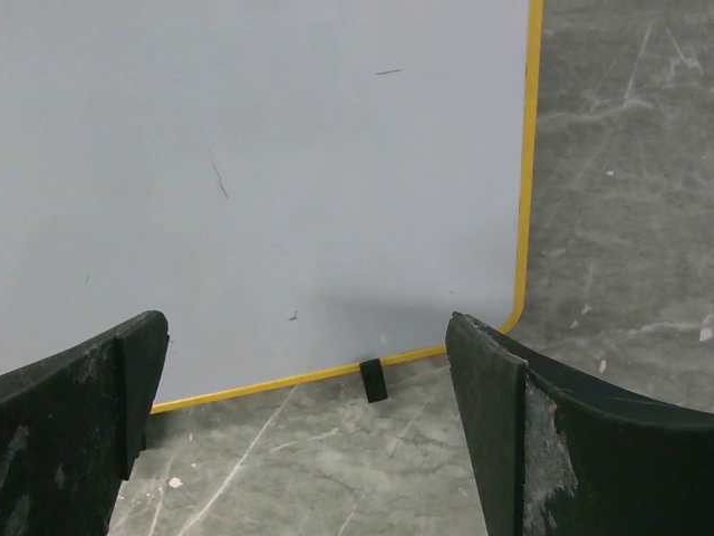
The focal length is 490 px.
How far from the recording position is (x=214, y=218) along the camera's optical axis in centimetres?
23.7

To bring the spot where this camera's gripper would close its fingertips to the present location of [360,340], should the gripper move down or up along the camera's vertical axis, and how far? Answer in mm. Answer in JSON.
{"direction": "down", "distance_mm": 25}

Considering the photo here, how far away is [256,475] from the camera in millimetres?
305

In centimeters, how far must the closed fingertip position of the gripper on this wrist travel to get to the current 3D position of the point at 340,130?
11.2

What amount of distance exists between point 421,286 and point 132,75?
0.182 m

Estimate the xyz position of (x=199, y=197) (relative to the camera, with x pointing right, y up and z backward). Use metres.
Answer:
(-0.077, 0.034, -0.229)

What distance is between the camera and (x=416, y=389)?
0.327m

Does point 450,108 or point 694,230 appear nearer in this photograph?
point 450,108

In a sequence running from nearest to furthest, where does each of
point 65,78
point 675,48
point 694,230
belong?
1. point 65,78
2. point 694,230
3. point 675,48

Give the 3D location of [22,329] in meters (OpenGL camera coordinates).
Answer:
(-0.181, -0.034, -0.249)

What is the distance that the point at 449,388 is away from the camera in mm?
327

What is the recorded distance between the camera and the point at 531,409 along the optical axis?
9.0 centimetres

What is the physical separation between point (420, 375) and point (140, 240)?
7.79 inches

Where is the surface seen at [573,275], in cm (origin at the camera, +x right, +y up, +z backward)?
(15.5, -0.5, -35.8)

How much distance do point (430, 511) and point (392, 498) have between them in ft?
0.079

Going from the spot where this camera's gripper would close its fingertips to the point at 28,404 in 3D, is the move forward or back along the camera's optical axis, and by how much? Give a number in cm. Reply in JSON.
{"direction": "back", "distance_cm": 6.8}

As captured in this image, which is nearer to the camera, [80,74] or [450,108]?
[80,74]

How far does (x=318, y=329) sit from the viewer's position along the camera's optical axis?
285 millimetres

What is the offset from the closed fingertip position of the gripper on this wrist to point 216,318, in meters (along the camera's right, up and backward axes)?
(-0.063, -0.011, -0.120)

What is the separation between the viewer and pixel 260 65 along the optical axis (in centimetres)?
20.3

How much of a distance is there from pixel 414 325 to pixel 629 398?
21.4 cm

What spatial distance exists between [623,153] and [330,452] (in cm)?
32.2

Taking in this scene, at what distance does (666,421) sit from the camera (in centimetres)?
6.3

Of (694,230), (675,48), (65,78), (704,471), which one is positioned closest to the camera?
(704,471)

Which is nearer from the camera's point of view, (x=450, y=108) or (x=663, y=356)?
(x=450, y=108)

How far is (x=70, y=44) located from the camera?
0.606 ft

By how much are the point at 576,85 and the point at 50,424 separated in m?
0.455
